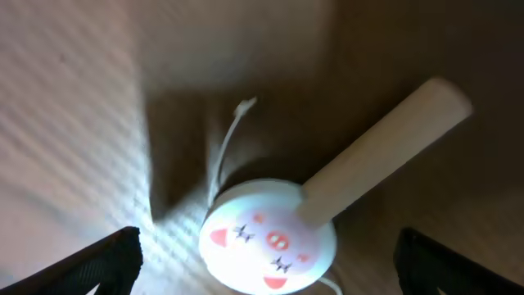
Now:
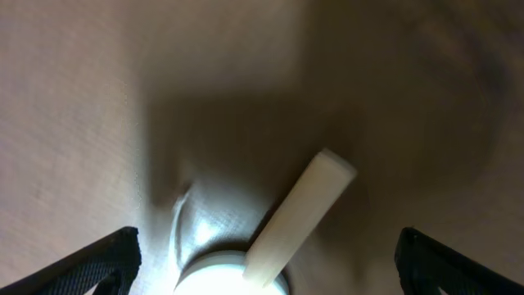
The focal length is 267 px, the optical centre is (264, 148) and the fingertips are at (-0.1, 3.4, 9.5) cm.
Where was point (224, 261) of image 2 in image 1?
[273, 190]
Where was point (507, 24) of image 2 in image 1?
out of view
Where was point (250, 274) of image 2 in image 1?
[306, 209]
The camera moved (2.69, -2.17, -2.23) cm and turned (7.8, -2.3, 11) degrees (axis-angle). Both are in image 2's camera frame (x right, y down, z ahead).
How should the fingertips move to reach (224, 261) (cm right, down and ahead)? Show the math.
In image 1: (273, 190)
Lens distortion: small
Without the rotation = (273, 190) rotated by (-7.8, 2.3, -11) degrees = (296, 225)
Disparity in x = 296 − 224 = 72 px
Pixels from centre = 296 − 264 = 32 px
Depth = (focal length × move right − pixels from centre × move ahead) / disparity = (267 × 2.69 − 32 × (-2.23)) / 72 = (718.23 − (-71.36)) / 72 = 789.59 / 72 = 11.0 cm
Right of the camera = (x − centre x) × depth / focal length = (224 − 264) × 11.0 / 267 = -1.6 cm
Down from the camera = (y − centre y) × depth / focal length = (261 − 148) × 11.0 / 267 = 4.7 cm
From the fingertips = (right, down, depth) − fingertips = (-1.6, 4.7, 11.0) − (-0.1, 3.4, 9.5) = (-1.5, 1.3, 1.5) cm
Between the fingers? no
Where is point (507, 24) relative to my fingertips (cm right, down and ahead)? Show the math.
In image 1: out of view, so can't triangulate
Depth ≈ 9.7 cm
Right of the camera = (x − centre x) × depth / focal length = (507 − 264) × 9.7 / 267 = 8.8 cm
Down from the camera = (y − centre y) × depth / focal length = (24 − 148) × 9.7 / 267 = -4.5 cm
From the fingertips = (right, down, depth) − fingertips = (8.8, -4.5, 9.7) − (-0.1, 3.4, 9.5) = (8.9, -7.9, 0.2) cm
Between the fingers? no
